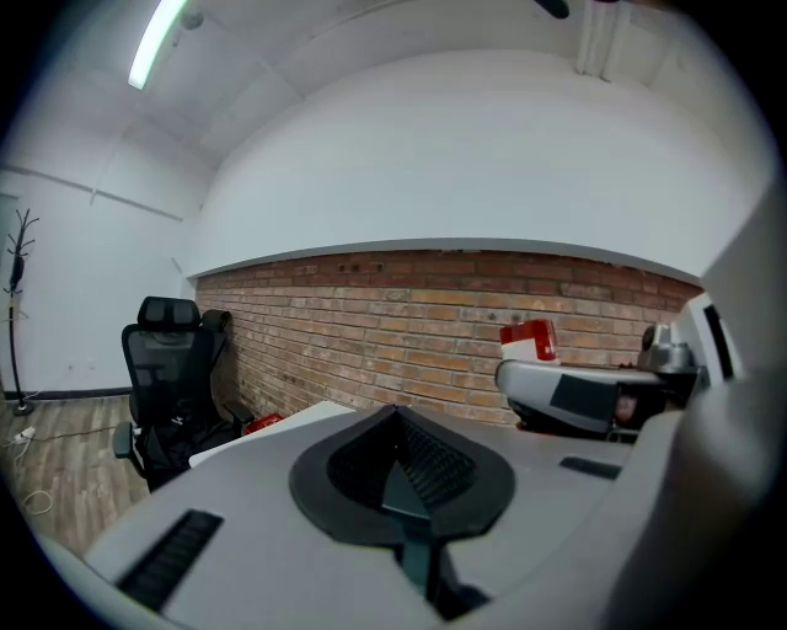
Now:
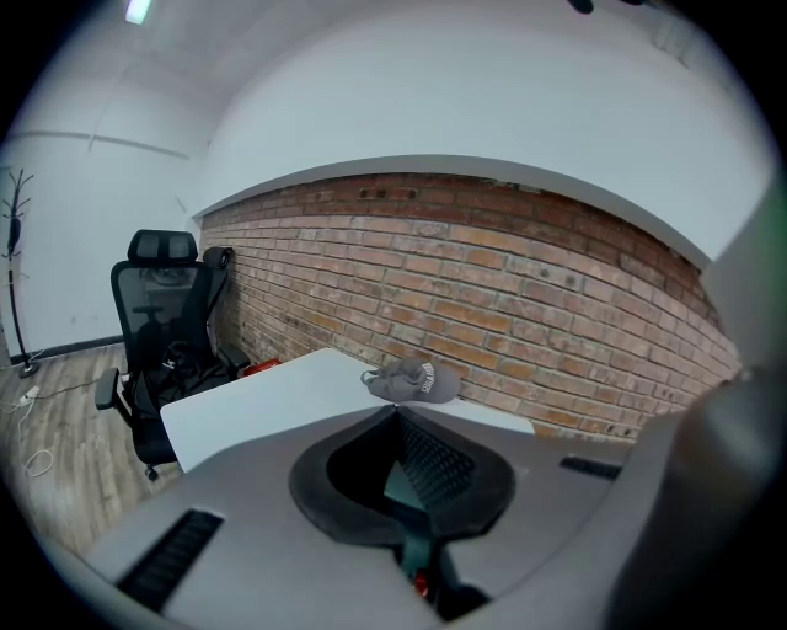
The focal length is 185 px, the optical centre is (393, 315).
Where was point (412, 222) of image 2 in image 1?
[382, 290]
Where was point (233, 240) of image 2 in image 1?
[229, 304]
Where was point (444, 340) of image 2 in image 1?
[419, 383]
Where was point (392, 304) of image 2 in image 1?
[374, 358]
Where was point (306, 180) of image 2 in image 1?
[294, 257]
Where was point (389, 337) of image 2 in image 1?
[374, 386]
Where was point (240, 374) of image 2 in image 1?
[244, 430]
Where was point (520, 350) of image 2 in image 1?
[483, 382]
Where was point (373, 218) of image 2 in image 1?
[351, 288]
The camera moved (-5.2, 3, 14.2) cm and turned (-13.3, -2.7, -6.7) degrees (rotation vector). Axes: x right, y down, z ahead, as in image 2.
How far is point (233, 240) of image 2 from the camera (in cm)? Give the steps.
Same point in image 1: (229, 304)
Lens distortion: too large to triangulate
Estimated depth ≈ 108.0 cm
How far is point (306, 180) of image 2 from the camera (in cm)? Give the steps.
Same point in image 1: (294, 257)
Lens distortion: too large to triangulate
Estimated depth ≈ 65.2 cm
